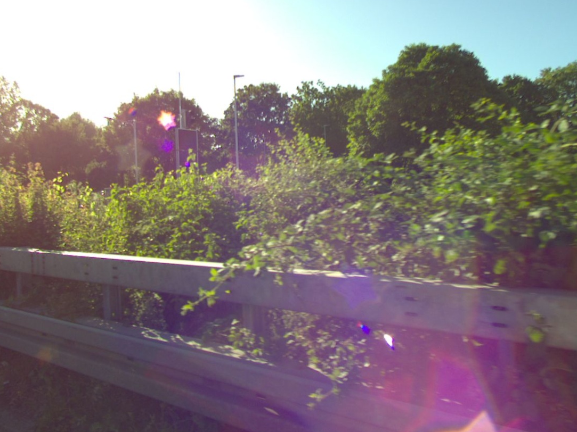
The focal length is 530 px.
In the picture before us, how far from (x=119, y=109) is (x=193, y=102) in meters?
10.3

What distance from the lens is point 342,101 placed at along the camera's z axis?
58.7 metres

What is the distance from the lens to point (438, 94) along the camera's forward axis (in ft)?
135

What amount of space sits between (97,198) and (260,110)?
215ft

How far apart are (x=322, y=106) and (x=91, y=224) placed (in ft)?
178

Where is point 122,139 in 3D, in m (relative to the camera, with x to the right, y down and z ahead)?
(-22.15, -9.92, 68.75)

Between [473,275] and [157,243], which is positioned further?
[157,243]

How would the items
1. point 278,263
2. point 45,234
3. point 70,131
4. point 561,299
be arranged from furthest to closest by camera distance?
point 70,131, point 45,234, point 278,263, point 561,299

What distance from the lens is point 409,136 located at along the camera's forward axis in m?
41.7

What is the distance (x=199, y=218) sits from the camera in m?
4.80

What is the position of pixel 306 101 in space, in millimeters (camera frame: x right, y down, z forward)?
(1804, -12453, 59674)

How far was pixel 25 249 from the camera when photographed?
15.4 feet

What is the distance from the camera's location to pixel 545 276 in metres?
2.08

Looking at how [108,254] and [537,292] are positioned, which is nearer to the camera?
[537,292]

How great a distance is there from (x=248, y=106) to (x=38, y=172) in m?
66.1

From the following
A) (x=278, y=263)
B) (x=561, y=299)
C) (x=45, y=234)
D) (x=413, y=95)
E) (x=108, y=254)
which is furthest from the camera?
(x=413, y=95)

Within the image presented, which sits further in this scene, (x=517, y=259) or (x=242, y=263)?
(x=242, y=263)

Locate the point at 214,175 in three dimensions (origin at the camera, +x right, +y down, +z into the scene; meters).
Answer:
(-0.85, -0.45, 5.98)

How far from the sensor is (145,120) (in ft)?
223

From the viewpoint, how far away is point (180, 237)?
490cm

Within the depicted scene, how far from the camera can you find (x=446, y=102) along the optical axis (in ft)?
133

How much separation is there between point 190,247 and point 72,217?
4.65 ft

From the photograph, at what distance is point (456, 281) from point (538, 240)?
425 mm
